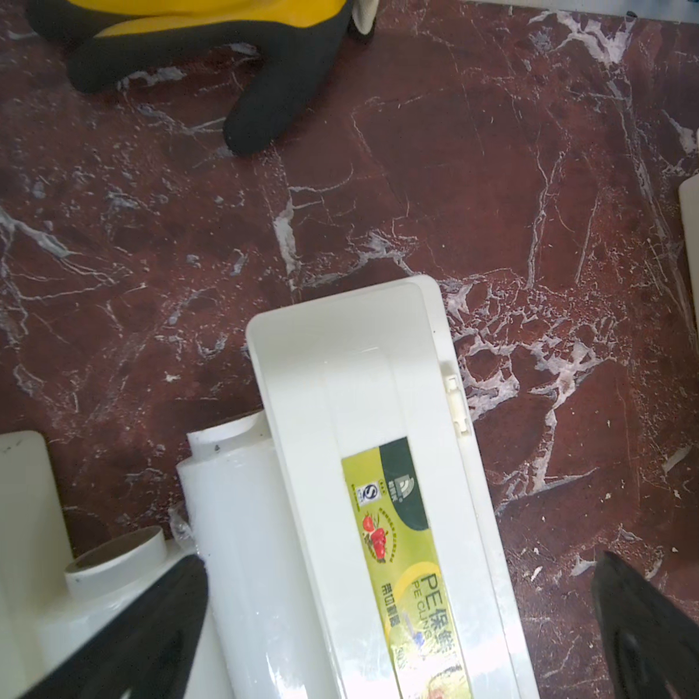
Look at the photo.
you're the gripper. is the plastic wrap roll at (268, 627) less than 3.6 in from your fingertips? nope
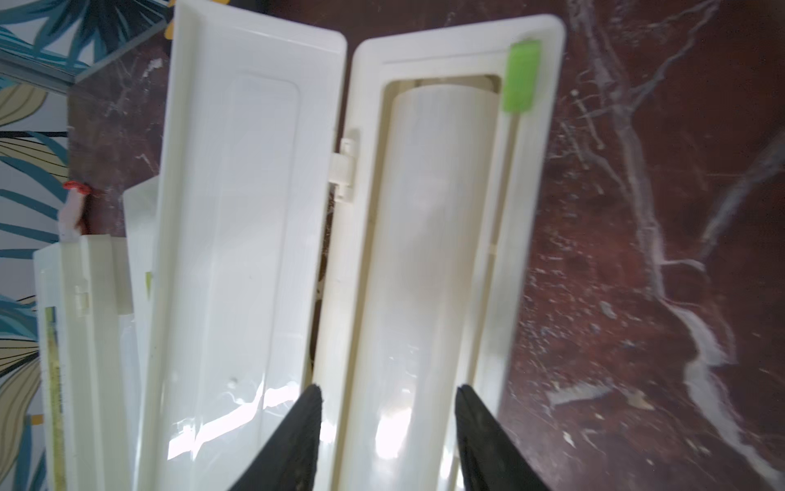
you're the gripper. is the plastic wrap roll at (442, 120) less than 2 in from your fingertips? nope
